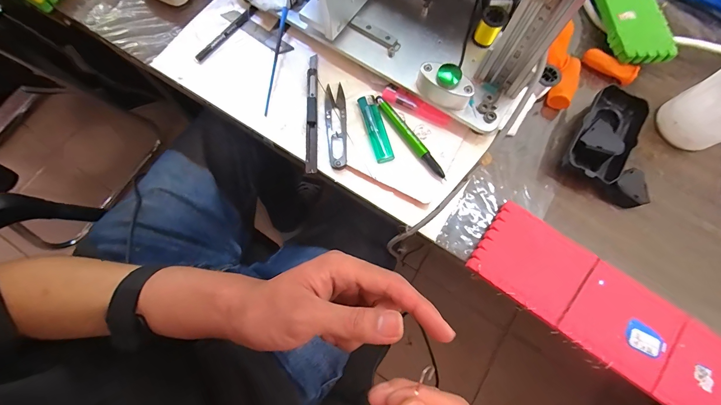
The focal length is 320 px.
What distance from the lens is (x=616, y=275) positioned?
0.297m

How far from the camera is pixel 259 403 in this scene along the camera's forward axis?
0.336 meters

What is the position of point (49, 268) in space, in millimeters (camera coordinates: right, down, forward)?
(-260, 55, 266)

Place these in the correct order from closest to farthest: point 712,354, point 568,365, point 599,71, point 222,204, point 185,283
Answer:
1. point 185,283
2. point 712,354
3. point 599,71
4. point 222,204
5. point 568,365

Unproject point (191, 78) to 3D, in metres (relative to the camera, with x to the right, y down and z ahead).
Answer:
(-0.199, -0.146, 0.373)

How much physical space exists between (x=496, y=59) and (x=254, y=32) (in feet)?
0.900

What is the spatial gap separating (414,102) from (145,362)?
0.360 m

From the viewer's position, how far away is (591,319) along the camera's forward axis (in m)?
0.286

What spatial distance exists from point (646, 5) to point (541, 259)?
12.65 inches

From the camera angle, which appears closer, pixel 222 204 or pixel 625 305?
pixel 625 305

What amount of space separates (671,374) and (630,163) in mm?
201

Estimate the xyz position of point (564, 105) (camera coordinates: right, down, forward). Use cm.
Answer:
(22.3, -10.6, 34.8)

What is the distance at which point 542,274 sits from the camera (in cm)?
29.7

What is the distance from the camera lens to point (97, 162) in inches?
53.33

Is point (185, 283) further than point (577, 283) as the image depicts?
No

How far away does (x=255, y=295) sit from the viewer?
211 mm

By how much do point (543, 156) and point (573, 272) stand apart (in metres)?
0.125

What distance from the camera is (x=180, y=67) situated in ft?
1.201

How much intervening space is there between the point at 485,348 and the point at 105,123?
1655mm

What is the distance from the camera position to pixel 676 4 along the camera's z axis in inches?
15.62

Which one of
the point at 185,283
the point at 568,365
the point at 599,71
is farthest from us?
the point at 568,365

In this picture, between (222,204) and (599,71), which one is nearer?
(599,71)

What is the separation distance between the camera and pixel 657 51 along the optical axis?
13.44 inches
